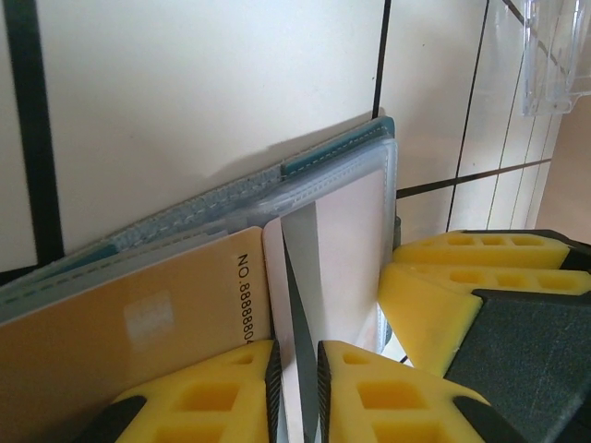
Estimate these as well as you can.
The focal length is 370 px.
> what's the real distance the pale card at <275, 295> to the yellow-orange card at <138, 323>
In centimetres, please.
3.2
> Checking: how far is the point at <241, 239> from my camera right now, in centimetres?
7.6
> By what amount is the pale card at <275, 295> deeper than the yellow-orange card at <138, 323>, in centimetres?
2.2
